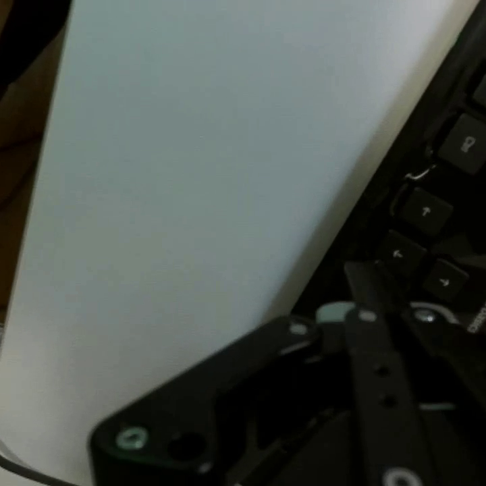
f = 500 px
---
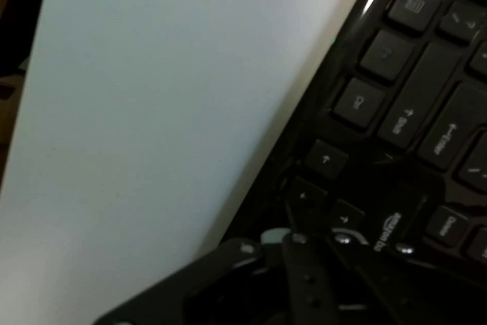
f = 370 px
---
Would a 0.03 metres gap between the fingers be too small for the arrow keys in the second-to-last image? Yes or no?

No.

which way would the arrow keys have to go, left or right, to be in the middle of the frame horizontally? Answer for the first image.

left

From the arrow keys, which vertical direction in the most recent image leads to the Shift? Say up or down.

up

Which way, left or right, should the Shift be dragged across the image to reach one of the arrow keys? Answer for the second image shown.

left

